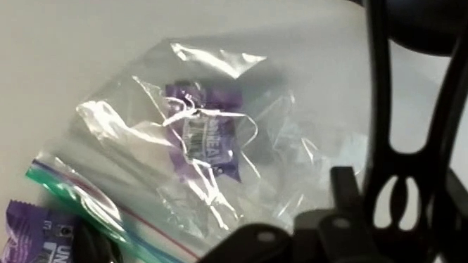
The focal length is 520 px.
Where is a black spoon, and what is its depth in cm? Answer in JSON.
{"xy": [97, 256], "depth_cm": 32.3}
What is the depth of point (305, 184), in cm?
34.2
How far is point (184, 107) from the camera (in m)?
0.312
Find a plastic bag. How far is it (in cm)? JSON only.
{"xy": [191, 156], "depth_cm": 31.0}
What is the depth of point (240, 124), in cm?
32.0
